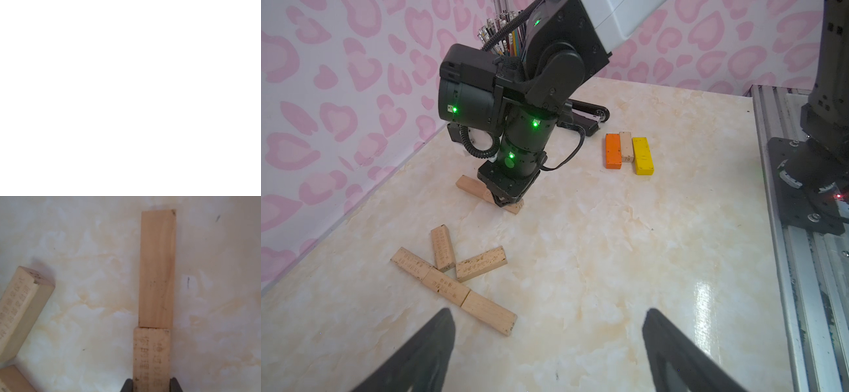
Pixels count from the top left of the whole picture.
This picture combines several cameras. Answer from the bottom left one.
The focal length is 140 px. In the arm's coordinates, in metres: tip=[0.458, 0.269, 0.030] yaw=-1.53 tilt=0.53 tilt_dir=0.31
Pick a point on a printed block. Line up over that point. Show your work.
Printed block: at (151, 355)
Where the gripper would land: (149, 386)
Gap right in the picture ≈ 0.002 m
Gap up in the picture ≈ 0.022 m
Picture right, in the arm's axes = (cos(yaw), sin(yaw)) = (cos(-1.53), sin(-1.53)) = (0.041, -0.999)
Picture up, in the arm's axes = (-sin(yaw), cos(yaw)) = (0.999, 0.041)
Move = gap right × picture right + gap up × picture up = 0.002 × (0.041, -0.999) + 0.022 × (0.999, 0.041) = (0.022, -0.001) m
Target = tip + move = (0.458, 0.269) + (0.022, -0.001) = (0.480, 0.268) m
Length of the move = √(0.022² + (-0.001)²) = 0.022 m
Lined up before the move (within 0.02 m)? 0.022 ≥ 0.02, so no
